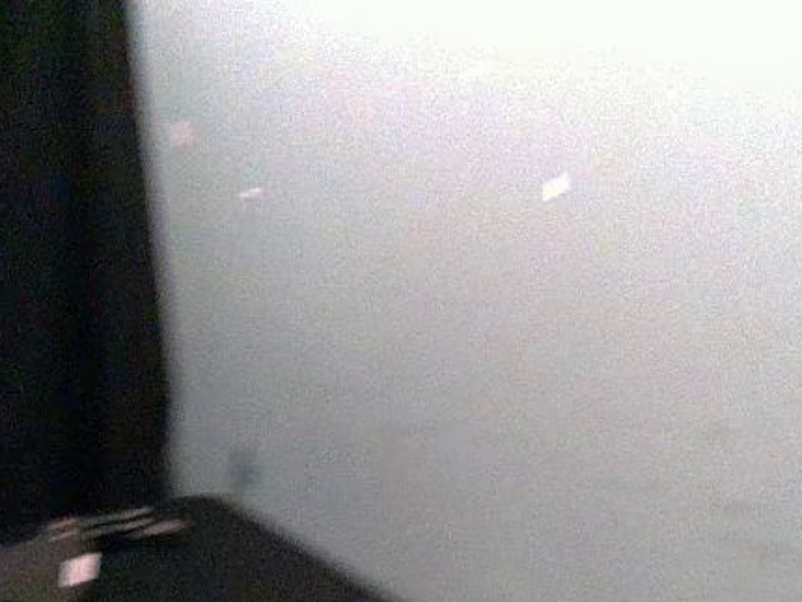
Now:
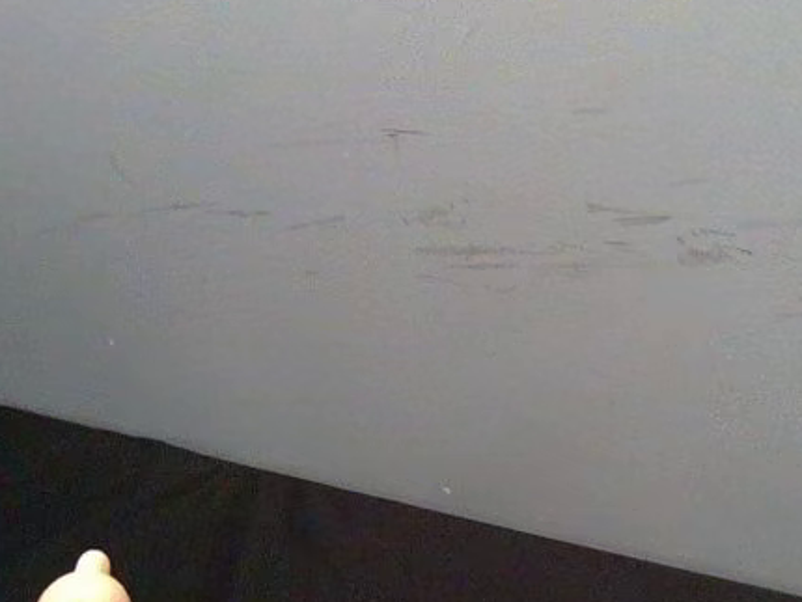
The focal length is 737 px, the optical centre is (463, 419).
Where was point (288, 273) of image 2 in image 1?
[588, 520]
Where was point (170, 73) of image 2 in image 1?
[521, 340]
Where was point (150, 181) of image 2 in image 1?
[483, 415]
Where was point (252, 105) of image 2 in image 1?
[586, 379]
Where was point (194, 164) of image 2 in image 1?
[525, 412]
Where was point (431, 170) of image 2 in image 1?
[744, 471]
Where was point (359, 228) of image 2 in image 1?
[663, 501]
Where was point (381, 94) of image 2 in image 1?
[706, 398]
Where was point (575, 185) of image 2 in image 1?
out of view
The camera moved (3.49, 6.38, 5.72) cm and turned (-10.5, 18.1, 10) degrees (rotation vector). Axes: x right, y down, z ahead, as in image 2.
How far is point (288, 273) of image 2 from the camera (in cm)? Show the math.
In image 1: (588, 520)
Lens distortion: small
Corrected for the turn = (588, 520) rotated by (10.5, -18.1, -10) degrees = (357, 381)
Disparity in y = 381 - 273 = 108 px
Pixels from centre = 381 - 419 = -38 px
Depth = (focal length * move down - pixels from centre * move ahead) / disparity = (737 * 6.38 - (-38) * 5.72) / 108 = (4702.06 - (-217.36)) / 108 = 4919.42 / 108 = 45.6 cm
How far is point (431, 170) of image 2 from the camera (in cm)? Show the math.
In image 1: (744, 471)
Lens distortion: small
Corrected for the turn = (744, 471) rotated by (10.5, -18.1, -10) degrees = (493, 309)
Disparity in y = 309 - 170 = 139 px
Pixels from centre = 309 - 419 = -110 px
Depth = (focal length * move down - pixels from centre * move ahead) / disparity = (737 * 6.38 - (-110) * 5.72) / 139 = (4702.06 - (-629.2)) / 139 = 5331.26 / 139 = 38.4 cm
